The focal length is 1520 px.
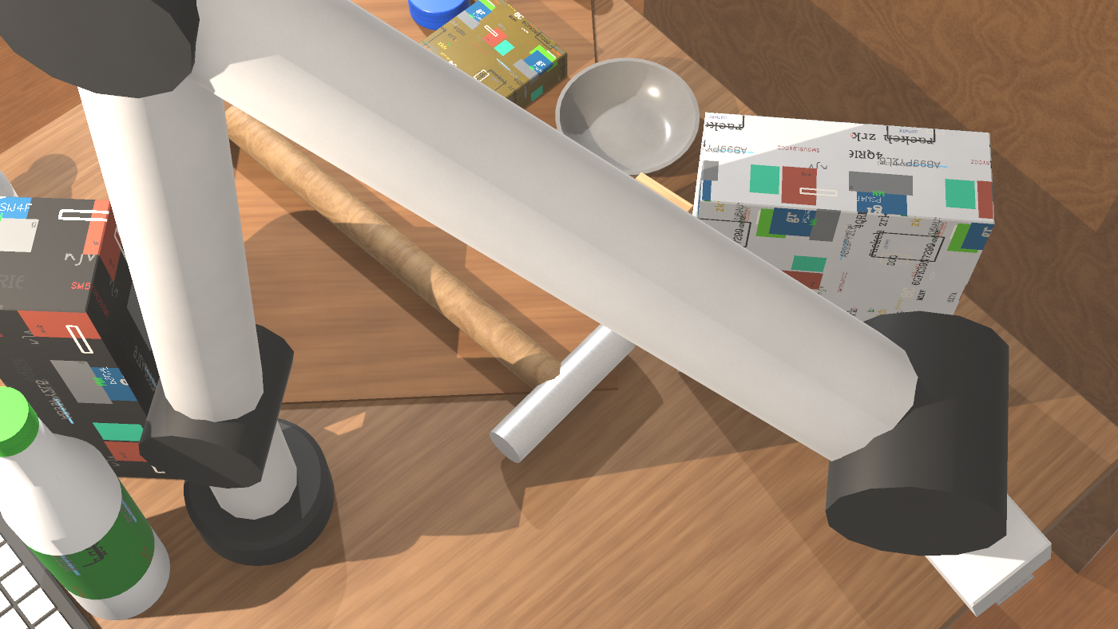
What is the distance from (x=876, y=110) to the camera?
1.392 m

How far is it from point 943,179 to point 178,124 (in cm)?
43.9

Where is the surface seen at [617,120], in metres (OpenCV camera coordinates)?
(0.042, -0.140, 1.090)

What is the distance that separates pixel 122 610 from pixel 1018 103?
0.789 m

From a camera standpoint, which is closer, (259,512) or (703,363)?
(703,363)

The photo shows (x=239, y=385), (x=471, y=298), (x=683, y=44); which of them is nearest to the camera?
(x=239, y=385)

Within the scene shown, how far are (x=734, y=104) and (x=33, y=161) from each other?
0.506 m

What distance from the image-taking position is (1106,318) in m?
1.307

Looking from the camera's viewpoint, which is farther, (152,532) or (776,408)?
(152,532)

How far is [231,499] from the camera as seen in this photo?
35.03 inches

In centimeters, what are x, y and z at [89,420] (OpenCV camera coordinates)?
(-27.5, 6.2, 88.8)

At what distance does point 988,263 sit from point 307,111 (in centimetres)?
101.3

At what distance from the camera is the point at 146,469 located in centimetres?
95.1

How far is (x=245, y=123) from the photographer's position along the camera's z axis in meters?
1.065

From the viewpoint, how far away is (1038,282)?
4.445 feet

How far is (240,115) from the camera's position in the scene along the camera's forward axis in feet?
3.506

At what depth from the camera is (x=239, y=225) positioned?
66.9 cm
